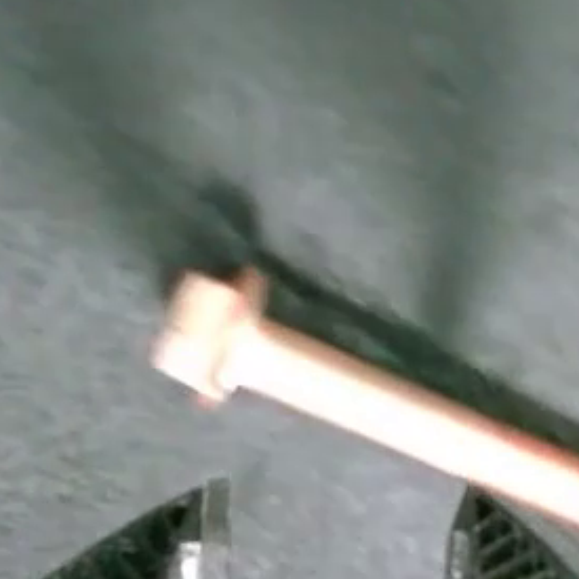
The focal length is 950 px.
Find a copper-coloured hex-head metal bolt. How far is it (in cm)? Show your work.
Position in the image: (217, 348)
Edges: (171, 303), (565, 521)
Size in pixels = √((565 − 171)² + (521 − 303)²) = 450 px
Physical size ≈ 6.9 cm
Distance from the camera = focal length × physical size ÷ size in pixels = 950 × 6.9 ÷ 450 = 14.6 cm
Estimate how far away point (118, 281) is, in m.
0.138
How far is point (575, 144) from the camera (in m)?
0.123
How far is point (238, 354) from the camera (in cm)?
13.7
